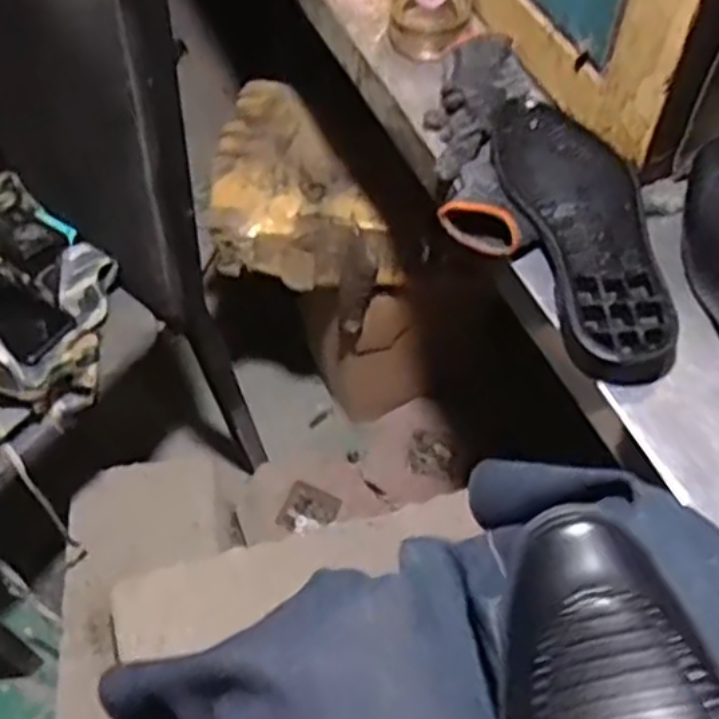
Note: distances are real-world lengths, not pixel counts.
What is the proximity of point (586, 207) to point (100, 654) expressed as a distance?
2.508 ft

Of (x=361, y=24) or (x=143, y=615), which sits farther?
(x=143, y=615)

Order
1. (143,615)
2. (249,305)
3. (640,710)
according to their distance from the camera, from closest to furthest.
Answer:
(640,710)
(143,615)
(249,305)

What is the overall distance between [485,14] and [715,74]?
0.853 feet

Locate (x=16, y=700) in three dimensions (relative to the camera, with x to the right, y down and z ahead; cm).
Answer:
(-48.1, 47.9, 116.1)

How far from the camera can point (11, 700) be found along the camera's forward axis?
1161mm

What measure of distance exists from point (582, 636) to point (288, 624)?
14.7 cm

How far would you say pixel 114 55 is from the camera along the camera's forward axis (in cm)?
75.5

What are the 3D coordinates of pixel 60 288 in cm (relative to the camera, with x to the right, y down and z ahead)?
(-34.0, -8.1, 95.2)

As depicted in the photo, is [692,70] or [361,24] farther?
[361,24]

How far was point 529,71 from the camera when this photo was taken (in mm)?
780

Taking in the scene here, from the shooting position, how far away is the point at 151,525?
1.089m

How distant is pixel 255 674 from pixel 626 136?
20.09 inches

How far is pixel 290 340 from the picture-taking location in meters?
1.540

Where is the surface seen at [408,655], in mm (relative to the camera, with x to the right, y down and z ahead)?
(22, 138, 393)

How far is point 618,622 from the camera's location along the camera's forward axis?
319mm

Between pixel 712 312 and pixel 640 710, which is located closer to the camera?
pixel 640 710

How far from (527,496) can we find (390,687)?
0.605 feet

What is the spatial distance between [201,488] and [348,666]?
2.471ft

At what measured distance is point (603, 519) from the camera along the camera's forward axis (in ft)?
1.118

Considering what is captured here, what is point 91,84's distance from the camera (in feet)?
2.637

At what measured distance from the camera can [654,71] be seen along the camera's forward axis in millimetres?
623

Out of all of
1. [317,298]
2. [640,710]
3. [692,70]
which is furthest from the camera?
[317,298]
